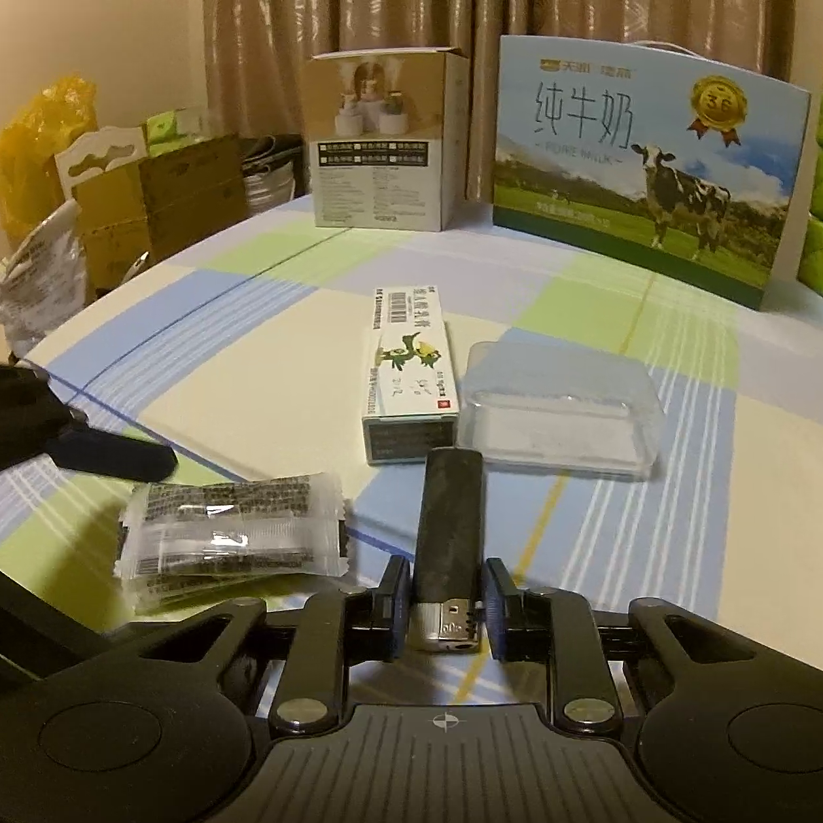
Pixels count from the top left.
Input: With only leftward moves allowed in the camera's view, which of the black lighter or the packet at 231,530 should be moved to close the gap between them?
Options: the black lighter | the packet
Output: the black lighter
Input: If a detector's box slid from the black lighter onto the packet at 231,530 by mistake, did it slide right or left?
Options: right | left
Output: left
